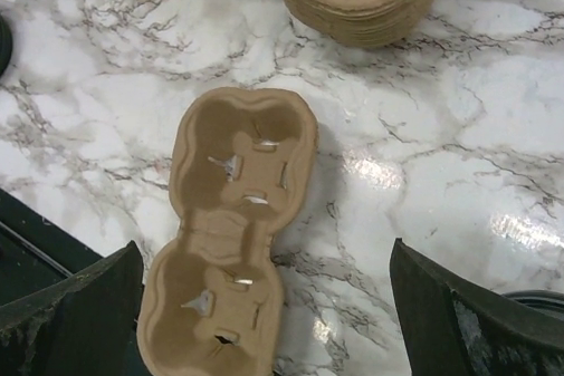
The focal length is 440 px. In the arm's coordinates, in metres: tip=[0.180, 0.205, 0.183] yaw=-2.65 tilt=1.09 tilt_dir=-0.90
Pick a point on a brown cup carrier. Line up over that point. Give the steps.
Brown cup carrier: at (246, 143)
Where the gripper would land: (353, 271)
Gap right in the image ≈ -0.079 m
Gap up in the image ≈ 0.100 m
Image right, in the arm's axes = (cos(yaw), sin(yaw)) = (cos(-2.65), sin(-2.65)) = (-0.882, -0.472)
Image up, in the arm's axes = (-sin(yaw), cos(yaw)) = (0.472, -0.882)
Move = gap right · image right + gap up · image up = -0.079 · (-0.882, -0.472) + 0.100 · (0.472, -0.882) = (0.117, -0.051) m
Target = tip + move = (0.180, 0.205) + (0.117, -0.051) = (0.297, 0.154) m
Length of the move = √(0.117² + (-0.051)²) = 0.128 m
Already lined up (within 0.02 m)? 0.128 ≥ 0.02, so no
